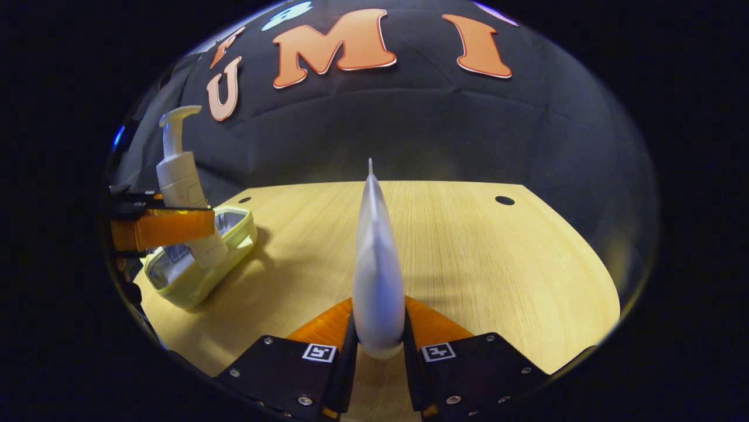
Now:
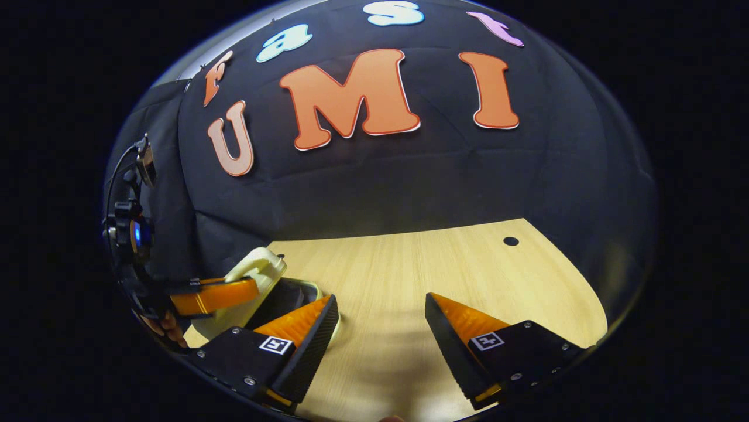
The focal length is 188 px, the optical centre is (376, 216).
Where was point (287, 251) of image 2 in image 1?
[255, 193]
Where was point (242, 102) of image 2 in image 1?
[239, 57]
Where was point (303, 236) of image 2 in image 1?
[274, 182]
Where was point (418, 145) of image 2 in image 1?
[394, 81]
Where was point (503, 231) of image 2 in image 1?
[496, 191]
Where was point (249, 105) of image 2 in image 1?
[244, 59]
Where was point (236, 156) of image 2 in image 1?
[224, 101]
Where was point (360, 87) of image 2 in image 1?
[340, 35]
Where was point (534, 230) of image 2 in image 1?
[534, 196]
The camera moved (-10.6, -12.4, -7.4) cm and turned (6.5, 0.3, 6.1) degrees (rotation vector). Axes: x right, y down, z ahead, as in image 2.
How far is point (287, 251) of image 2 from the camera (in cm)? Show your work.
In image 1: (255, 193)
Lens distortion: too large to triangulate
Estimated depth ~ 67.9 cm
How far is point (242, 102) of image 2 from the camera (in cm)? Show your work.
In image 1: (239, 57)
Lens distortion: too large to triangulate
Estimated depth ~ 39.5 cm
